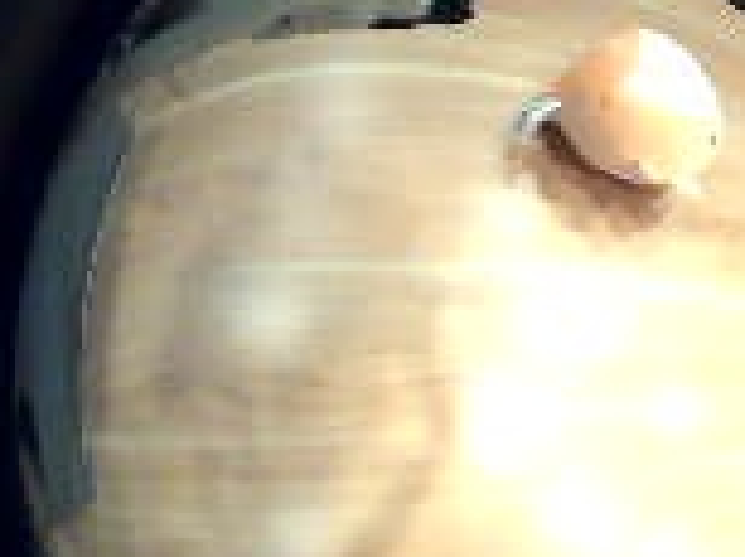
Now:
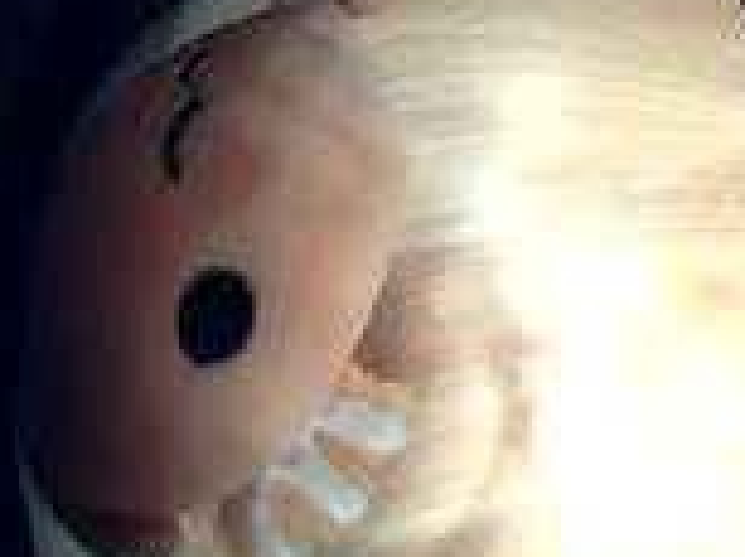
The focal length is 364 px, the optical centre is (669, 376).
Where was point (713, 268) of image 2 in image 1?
out of view
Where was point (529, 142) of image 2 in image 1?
[717, 147]
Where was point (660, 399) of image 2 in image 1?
out of view
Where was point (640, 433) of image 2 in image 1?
[743, 290]
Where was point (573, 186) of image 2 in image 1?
[731, 173]
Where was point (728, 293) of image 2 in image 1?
out of view
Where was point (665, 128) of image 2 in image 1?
out of view
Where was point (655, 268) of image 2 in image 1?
out of view
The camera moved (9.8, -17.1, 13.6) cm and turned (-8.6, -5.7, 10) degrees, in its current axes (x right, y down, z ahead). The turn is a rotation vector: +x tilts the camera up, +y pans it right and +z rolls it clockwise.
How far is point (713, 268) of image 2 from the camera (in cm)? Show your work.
Match in image 1: out of view, so can't triangulate
Depth ≈ 18.8 cm
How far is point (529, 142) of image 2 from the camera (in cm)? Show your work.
Match in image 1: (717, 147)
Lens distortion: too large to triangulate
Depth ≈ 14.2 cm
